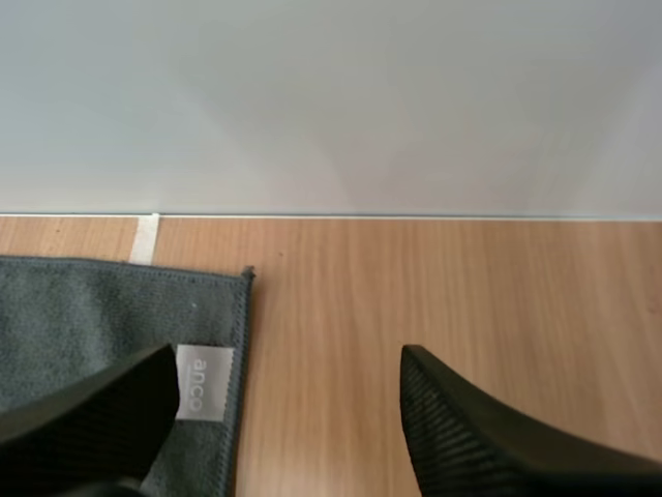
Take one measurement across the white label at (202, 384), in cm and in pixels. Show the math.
Physical size: about 3.2 cm
Edge pixels: (201, 421), (205, 346)
Size in the image = sqrt((205 - 201)^2 + (421 - 346)^2) = 75 px
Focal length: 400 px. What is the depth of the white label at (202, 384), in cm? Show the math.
Depth = focal length * physical size / size in the image = 400 * 3.2 / 75 = 17.1 cm
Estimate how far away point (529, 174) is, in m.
0.156
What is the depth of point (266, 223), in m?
0.203
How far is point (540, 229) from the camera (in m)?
0.187
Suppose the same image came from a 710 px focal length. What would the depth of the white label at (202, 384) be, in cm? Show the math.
Depth = focal length * physical size / size in the image = 710 * 3.2 / 75 = 30.3 cm
